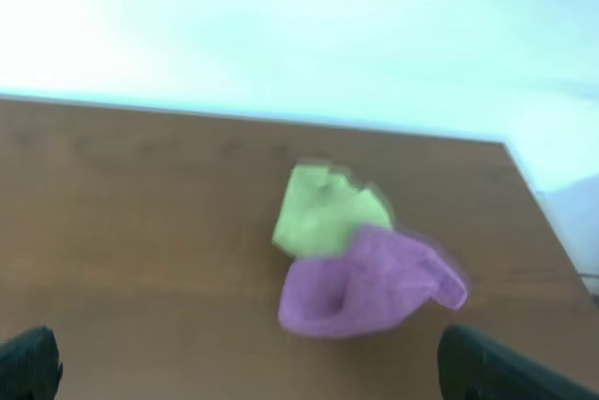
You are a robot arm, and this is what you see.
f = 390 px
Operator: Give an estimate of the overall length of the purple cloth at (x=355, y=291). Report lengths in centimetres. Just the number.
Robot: 21.1
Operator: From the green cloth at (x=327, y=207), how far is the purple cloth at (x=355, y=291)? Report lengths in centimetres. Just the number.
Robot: 13.5
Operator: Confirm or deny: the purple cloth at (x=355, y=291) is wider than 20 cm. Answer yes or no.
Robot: No
